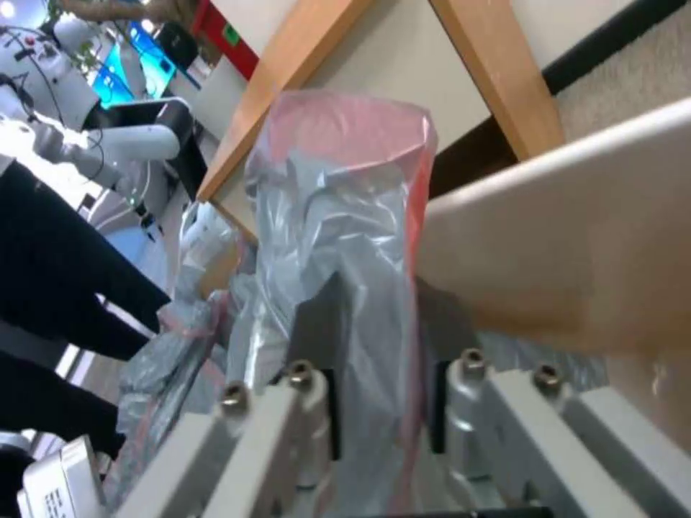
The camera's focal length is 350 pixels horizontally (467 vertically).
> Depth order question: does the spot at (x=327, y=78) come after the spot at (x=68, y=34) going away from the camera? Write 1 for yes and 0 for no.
0
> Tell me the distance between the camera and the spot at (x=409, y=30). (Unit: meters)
0.343
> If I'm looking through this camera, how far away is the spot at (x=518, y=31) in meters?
0.621
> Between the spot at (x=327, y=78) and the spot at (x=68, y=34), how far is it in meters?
1.930
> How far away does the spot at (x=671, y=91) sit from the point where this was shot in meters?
0.564
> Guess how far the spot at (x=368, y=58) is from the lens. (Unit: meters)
0.368
